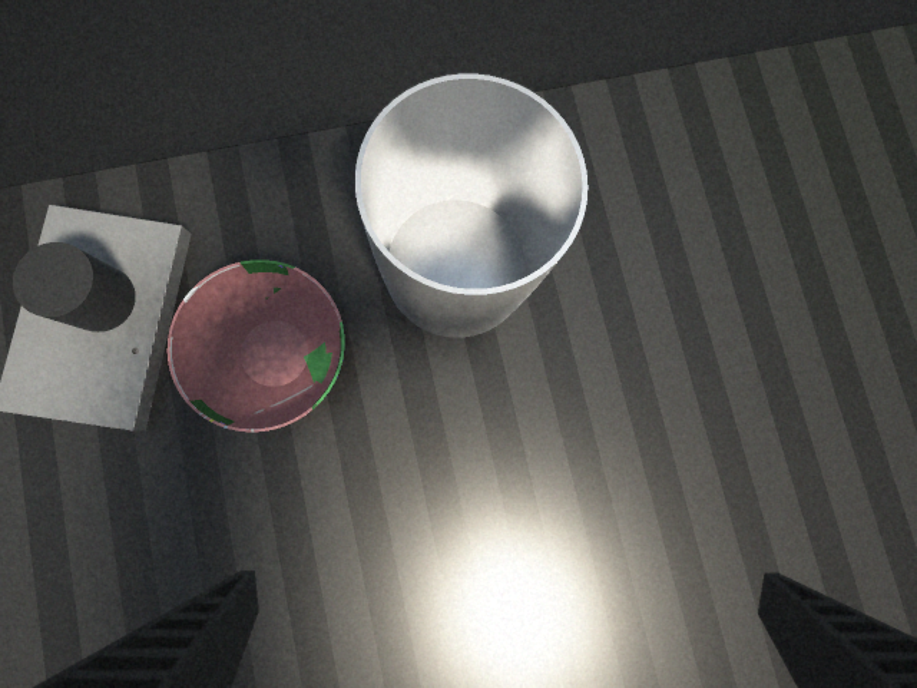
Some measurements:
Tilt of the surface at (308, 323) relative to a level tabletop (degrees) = 42
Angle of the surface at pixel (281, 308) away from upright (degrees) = 49
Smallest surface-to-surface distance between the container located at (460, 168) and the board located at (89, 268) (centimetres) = 12.9
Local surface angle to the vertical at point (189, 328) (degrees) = 25
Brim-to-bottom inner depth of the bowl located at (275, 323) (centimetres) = 4.0
